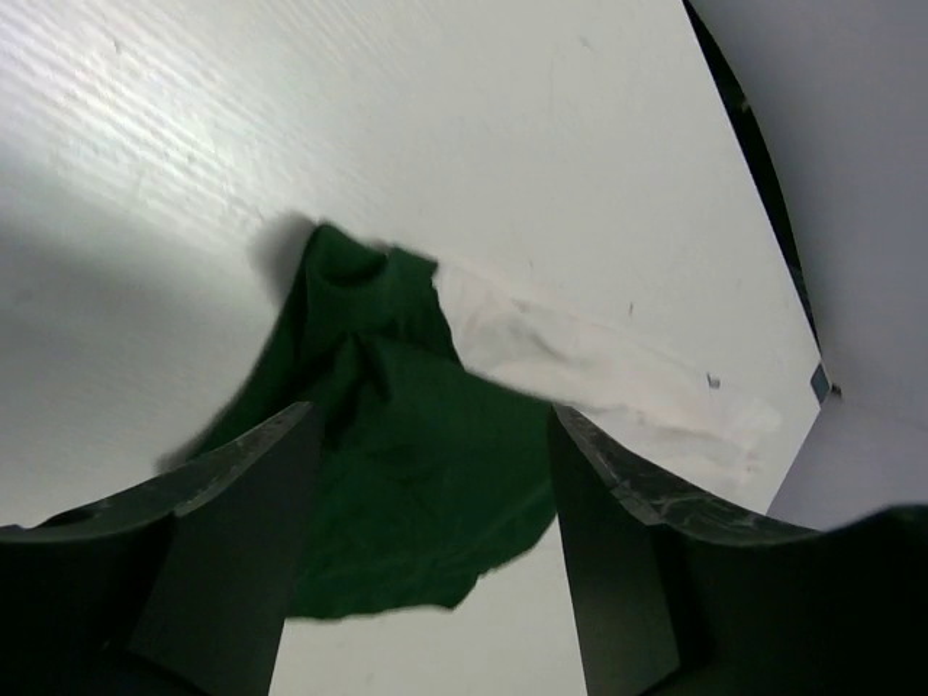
end effector advance needed to reach the green cloth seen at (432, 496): 62 mm.
